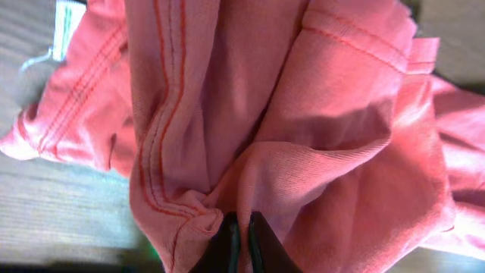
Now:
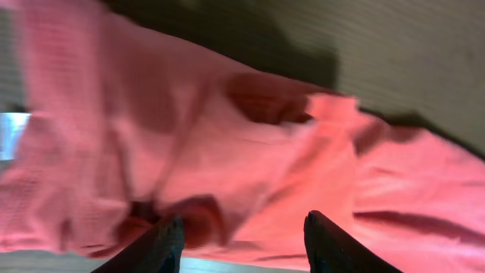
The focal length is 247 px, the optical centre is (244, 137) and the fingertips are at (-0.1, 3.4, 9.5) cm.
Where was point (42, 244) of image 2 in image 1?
[88, 158]
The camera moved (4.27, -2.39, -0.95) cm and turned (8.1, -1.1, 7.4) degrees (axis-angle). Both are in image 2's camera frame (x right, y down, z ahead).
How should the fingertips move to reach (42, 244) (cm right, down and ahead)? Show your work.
Match in image 1: (88, 158)
Lens distortion: small
Without the rotation = (88, 158) rotated by (-8.1, 1.1, -7.4) degrees = (97, 213)
Disparity in x = 97 − 42 = 55 px
Pixels from centre = 97 − 244 = -147 px
Depth = (focal length × move right − pixels from centre × move ahead) / disparity = (247 × 4.27 − (-147) × (-0.95)) / 55 = (1054.69 − 139.65) / 55 = 915.04 / 55 = 16.6 cm
Right of the camera ≈ -13.8 cm
Down from the camera ≈ 7.3 cm
Offset = (right, down, depth) − fingertips = (-13.8, 7.3, 16.6) − (-0.1, 3.4, 9.5) = (-13.7, 3.9, 7.1) cm
Is that point where the fingertips would close? no
